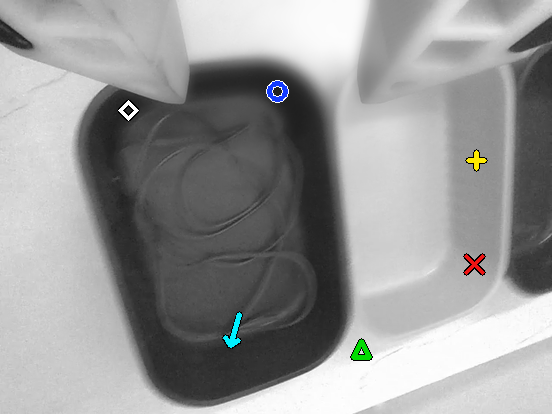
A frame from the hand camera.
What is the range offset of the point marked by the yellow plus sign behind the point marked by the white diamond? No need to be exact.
approx. 76 millimetres
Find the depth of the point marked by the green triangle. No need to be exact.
approx. 377 millimetres
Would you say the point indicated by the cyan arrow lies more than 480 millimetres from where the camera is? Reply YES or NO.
NO
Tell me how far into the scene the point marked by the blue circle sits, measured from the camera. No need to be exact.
approx. 266 millimetres
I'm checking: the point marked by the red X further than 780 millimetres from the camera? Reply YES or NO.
NO
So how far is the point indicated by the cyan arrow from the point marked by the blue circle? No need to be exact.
approx. 225 millimetres
